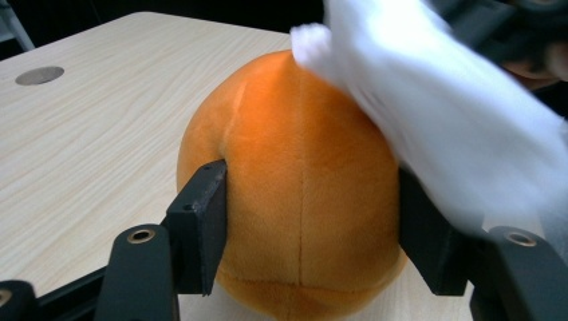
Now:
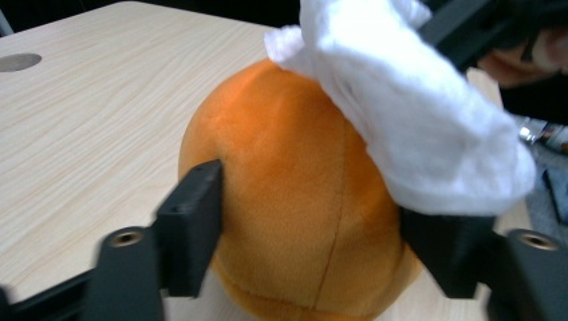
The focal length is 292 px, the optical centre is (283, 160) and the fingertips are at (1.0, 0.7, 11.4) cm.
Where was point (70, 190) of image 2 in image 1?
[96, 195]
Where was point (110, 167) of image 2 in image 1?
[132, 173]
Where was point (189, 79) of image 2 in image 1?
[203, 86]
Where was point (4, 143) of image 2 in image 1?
[35, 152]
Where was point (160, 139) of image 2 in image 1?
[177, 146]
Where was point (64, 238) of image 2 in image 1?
[93, 240]
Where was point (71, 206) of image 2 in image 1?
[98, 210]
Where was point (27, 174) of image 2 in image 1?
[57, 181]
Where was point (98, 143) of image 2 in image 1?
[119, 151]
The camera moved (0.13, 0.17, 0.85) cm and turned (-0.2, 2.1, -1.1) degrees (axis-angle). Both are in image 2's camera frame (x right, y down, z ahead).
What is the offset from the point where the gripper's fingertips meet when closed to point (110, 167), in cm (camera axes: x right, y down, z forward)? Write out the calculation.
In image 1: (132, 173)
Lens distortion: small
With the camera's turn undone = (132, 173) rotated by (0.2, -2.1, 1.1) degrees = (118, 169)
Parallax in x = 118 − 110 = 8 px, too small to triangulate
Estimated depth ≈ 21.6 cm
Right of the camera = (x − centre x) × depth ÷ focal length = (110 − 283) × 21.6 ÷ 292 = -12.8 cm
Down from the camera = (y − centre y) × depth ÷ focal length = (167 − 160) × 21.6 ÷ 292 = 0.5 cm
From the fingertips = (right, down, depth) − fingertips = (-12.8, 0.5, 21.6) − (1.0, 0.7, 11.4) = (-13.8, -0.2, 10.2) cm
Would the fingertips close on that exact spot? no
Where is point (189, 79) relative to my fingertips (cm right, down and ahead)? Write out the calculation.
In image 1: (203, 86)
Lens distortion: small
With the camera's turn undone = (203, 86) rotated by (0.2, -2.1, 1.1) degrees = (193, 82)
Parallax in x = 193 − 189 = 4 px, too small to triangulate
Estimated depth ≈ 31.5 cm
Right of the camera = (x − centre x) × depth ÷ focal length = (189 − 283) × 31.5 ÷ 292 = -10.1 cm
Down from the camera = (y − centre y) × depth ÷ focal length = (79 − 160) × 31.5 ÷ 292 = -8.7 cm
From the fingertips = (right, down, depth) − fingertips = (-10.1, -8.7, 31.5) − (1.0, 0.7, 11.4) = (-11.1, -9.4, 20.1) cm
Would the fingertips close on that exact spot? no
